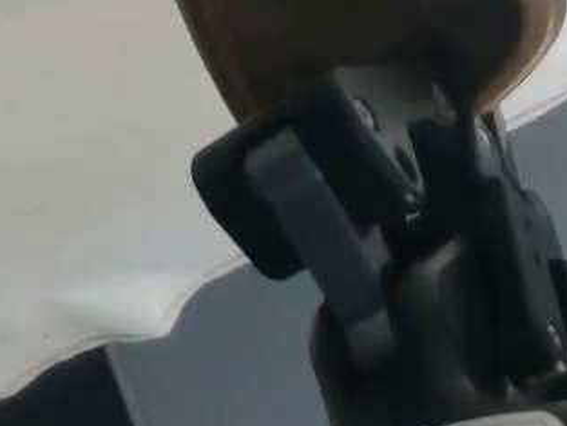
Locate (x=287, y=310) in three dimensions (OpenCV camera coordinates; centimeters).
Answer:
(0.4, 12.0, 134.4)

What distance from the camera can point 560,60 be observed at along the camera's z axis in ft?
1.710

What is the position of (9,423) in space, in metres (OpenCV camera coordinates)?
(-0.338, 0.260, 1.355)

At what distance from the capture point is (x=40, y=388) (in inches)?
55.20

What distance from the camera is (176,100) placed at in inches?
14.92

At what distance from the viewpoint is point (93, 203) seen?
446 mm

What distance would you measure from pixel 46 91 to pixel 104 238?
174mm

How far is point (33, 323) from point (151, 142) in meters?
0.228

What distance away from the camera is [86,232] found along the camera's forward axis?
0.480 metres

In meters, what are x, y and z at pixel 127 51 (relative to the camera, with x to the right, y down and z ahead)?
(-0.046, -0.047, 0.327)

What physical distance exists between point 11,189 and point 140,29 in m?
0.105

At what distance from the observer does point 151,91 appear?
0.363 meters

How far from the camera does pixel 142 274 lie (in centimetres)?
59.0

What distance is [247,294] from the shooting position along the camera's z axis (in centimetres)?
136.9

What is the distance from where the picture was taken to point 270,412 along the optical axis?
4.471 ft
